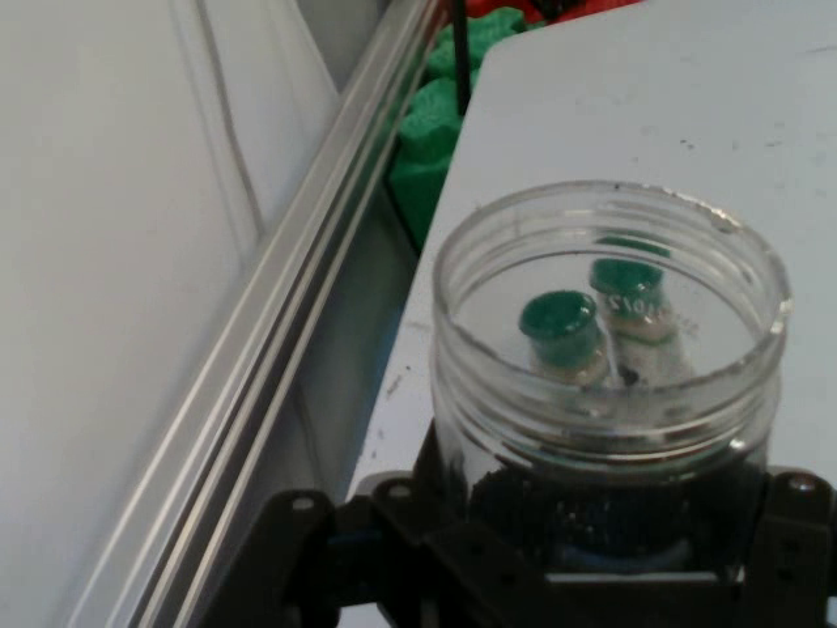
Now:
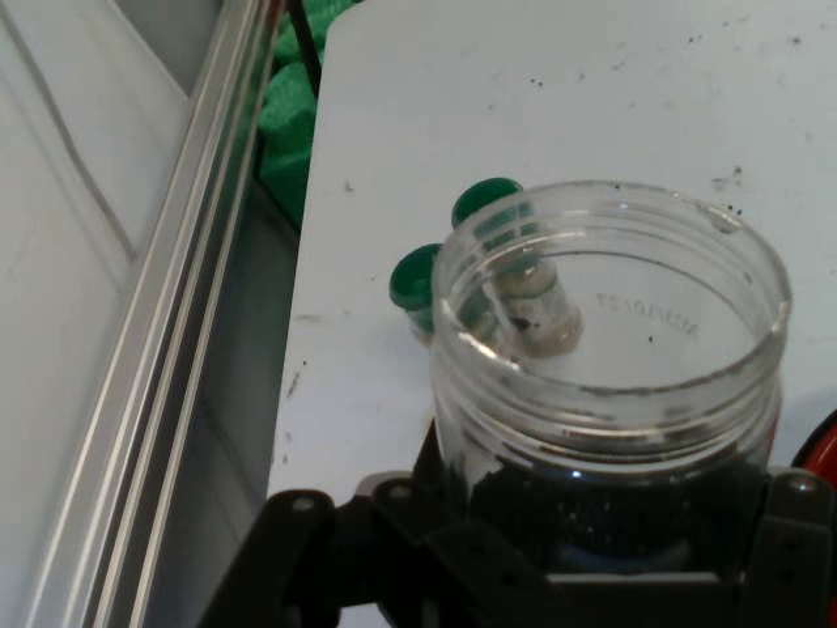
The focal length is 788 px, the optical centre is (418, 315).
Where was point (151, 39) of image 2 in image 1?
[316, 33]
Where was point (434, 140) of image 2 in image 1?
[572, 179]
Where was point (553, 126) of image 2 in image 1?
[696, 188]
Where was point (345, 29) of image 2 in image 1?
[503, 56]
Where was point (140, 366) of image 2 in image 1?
[252, 337]
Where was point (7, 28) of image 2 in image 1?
[194, 0]
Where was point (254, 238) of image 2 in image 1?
[369, 236]
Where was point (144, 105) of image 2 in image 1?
[298, 93]
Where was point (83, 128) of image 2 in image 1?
[241, 105]
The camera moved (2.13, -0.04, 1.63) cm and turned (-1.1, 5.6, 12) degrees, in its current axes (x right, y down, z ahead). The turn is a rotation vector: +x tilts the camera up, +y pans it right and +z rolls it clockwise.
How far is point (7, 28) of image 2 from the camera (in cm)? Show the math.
Same point in image 1: (194, 0)
Lens distortion: small
Without the rotation = (194, 0) rotated by (1.1, -5.6, -12) degrees = (41, 34)
Disparity in x = 41 - 7 = 34 px
Pixels from centre = 41 - 418 = -377 px
Depth = (focal length · move right - pixels from centre · move ahead) / disparity = (788 · 2.13 - (-377) · 1.63) / 34 = (1678.44 - (-614.51)) / 34 = 2292.95 / 34 = 67.4 cm
